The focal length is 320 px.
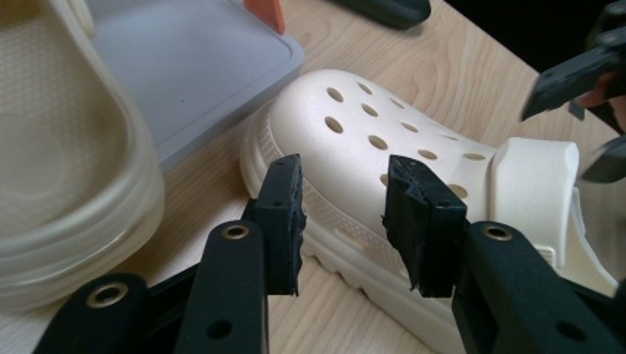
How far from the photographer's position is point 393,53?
1.038ft

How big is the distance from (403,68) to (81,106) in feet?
0.880

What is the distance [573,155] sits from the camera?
0.466 feet

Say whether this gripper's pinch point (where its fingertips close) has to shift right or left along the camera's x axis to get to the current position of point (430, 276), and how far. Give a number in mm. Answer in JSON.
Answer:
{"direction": "right", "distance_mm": 19}

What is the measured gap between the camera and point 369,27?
327 millimetres

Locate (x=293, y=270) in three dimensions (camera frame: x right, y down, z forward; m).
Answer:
(-0.005, 0.023, 0.080)

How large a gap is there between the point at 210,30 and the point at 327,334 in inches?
8.40

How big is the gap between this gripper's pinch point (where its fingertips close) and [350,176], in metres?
0.021

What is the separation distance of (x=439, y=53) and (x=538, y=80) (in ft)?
0.692

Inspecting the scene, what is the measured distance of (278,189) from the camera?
0.083m

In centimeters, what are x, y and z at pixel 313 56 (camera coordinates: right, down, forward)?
(0.0, -10.3, 27.2)

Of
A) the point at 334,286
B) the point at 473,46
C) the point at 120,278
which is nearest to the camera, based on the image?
the point at 120,278

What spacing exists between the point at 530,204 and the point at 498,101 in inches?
9.66

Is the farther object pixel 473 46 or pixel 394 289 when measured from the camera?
pixel 473 46

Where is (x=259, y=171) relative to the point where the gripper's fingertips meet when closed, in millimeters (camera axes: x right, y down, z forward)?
(-38, -5, 54)

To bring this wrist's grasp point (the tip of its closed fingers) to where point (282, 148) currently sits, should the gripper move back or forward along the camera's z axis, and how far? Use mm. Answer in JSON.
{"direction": "forward", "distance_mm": 35}

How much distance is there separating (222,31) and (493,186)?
205 millimetres

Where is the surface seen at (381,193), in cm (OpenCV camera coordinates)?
(2.8, 0.7, 13.0)

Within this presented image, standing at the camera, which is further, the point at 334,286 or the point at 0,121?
the point at 334,286

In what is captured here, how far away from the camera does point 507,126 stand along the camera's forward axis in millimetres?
321

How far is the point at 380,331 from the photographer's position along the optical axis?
173 mm

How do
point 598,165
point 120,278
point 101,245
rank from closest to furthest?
point 120,278 < point 101,245 < point 598,165

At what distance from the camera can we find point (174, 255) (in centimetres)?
15.7

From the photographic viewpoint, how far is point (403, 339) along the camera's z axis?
17.6 cm

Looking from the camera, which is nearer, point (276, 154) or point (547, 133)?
point (276, 154)

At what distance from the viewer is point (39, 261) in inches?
3.61

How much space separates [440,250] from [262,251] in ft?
0.138
